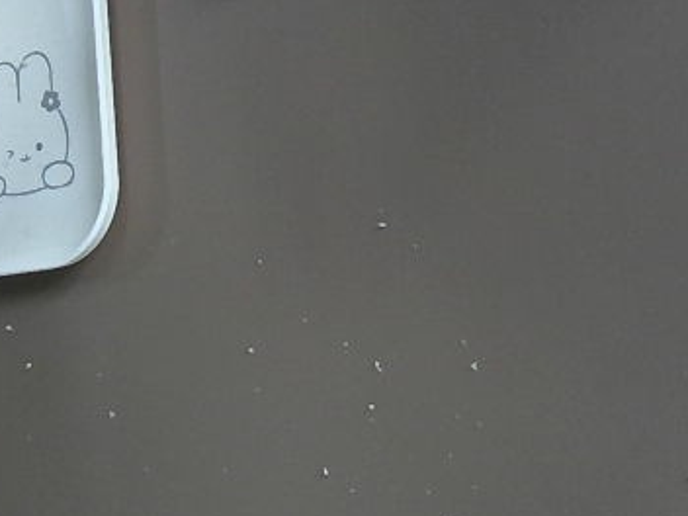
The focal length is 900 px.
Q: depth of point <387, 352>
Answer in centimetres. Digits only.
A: 31.8
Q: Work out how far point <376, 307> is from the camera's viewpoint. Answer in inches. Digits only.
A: 12.6
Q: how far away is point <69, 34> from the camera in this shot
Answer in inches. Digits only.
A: 15.3
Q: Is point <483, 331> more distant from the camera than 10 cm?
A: Yes
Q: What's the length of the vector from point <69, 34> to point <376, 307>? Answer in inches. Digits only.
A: 7.3
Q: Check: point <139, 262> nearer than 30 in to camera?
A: Yes
